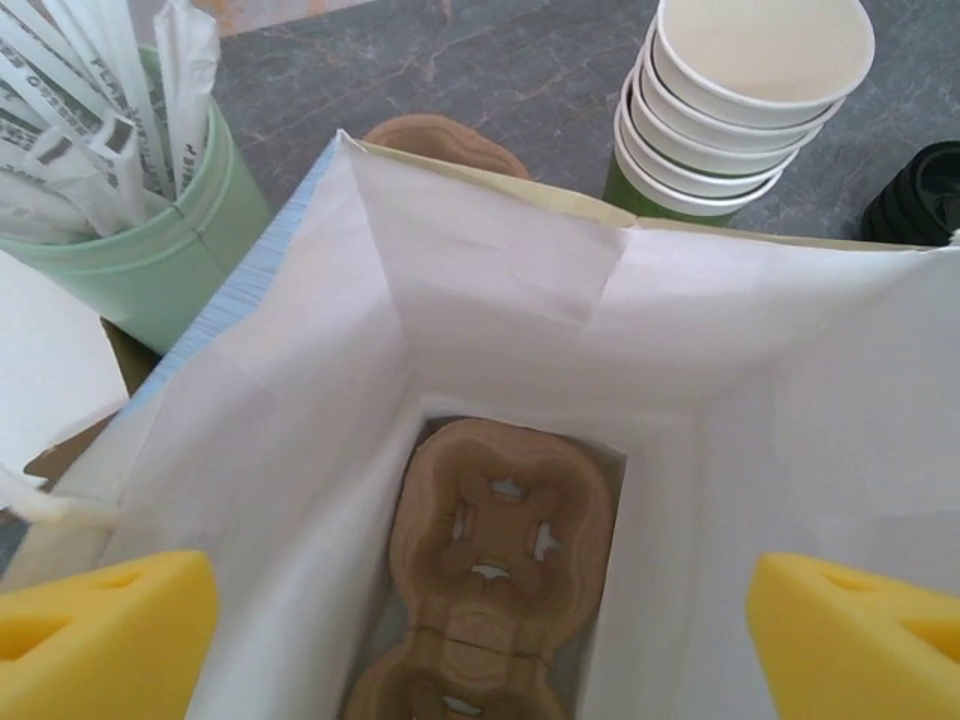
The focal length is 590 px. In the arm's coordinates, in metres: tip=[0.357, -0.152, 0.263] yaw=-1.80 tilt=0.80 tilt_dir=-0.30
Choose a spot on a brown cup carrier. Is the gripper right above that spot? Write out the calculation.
Brown cup carrier: at (503, 570)
Going straight down, the gripper lands at: (456, 577)
Gap right in the image ≈ 0.026 m
Gap up in the image ≈ 0.003 m
Image right, in the arm's axes = (cos(yaw), sin(yaw)) = (cos(-1.80), sin(-1.80)) = (-0.227, -0.974)
Image up, in the arm's axes = (-sin(yaw), cos(yaw)) = (0.974, -0.227)
Move = gap right × image right + gap up × image up = 0.026 × (-0.227, -0.974) + 0.003 × (0.974, -0.227) = (-0.003, -0.026) m
Target = tip + move = (0.357, -0.152) + (-0.003, -0.026) = (0.354, -0.178) m
Length of the move = √((-0.003)² + (-0.026)²) = 0.026 m
Lined up (within 0.02 m)? 0.026 ≥ 0.02, so no
